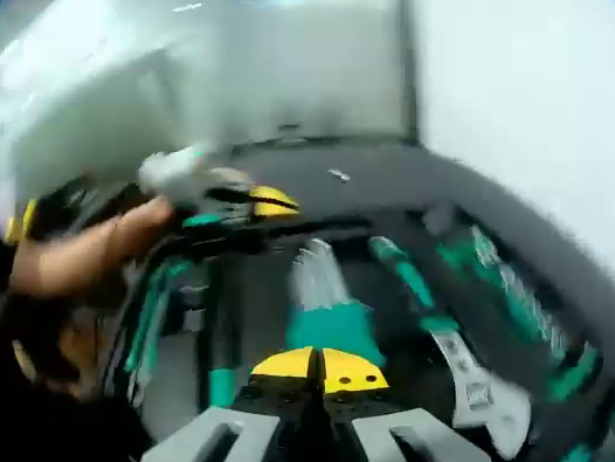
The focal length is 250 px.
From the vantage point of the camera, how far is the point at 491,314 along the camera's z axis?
0.13 m

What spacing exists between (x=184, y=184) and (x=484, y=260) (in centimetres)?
31.9

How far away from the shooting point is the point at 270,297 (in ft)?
0.56

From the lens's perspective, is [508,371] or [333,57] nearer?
[508,371]

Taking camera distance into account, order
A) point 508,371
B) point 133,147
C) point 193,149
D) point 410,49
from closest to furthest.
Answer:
1. point 508,371
2. point 193,149
3. point 410,49
4. point 133,147

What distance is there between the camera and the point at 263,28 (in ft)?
1.74

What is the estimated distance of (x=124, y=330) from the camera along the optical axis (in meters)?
0.14

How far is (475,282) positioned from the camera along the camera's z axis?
16.0cm

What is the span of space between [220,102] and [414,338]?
760 mm

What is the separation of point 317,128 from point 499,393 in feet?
2.52

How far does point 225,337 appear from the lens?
5.56 inches

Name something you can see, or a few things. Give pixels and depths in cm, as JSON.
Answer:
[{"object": "adjustable wrench", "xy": [463, 371], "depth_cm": 10.3}, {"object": "teal holder", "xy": [325, 307], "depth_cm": 15.9}, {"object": "toolbox", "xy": [241, 307], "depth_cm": 16.2}]

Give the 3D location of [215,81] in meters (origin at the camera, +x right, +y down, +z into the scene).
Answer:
(-0.276, -0.443, 0.603)

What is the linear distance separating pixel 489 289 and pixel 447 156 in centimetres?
58.6

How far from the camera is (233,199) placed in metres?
0.33

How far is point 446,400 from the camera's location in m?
0.09

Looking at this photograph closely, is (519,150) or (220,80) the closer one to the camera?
(519,150)

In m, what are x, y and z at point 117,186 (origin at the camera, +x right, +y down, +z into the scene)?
(-0.649, -0.153, 0.653)
